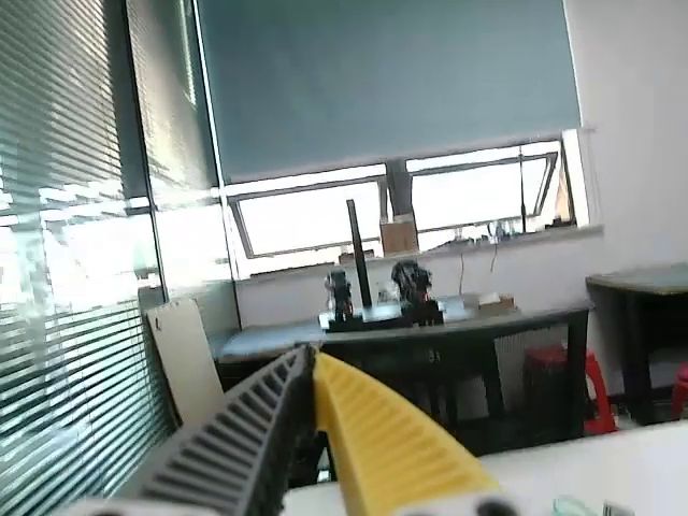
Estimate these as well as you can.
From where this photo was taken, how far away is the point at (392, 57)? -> Roughly 2.17 metres
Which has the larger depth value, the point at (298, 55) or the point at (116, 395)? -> The point at (298, 55)
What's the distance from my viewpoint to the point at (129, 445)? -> Roughly 1.06 metres
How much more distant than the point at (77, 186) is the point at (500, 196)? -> Roughly 1.20 metres
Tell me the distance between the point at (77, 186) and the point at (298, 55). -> Roughly 1.44 metres
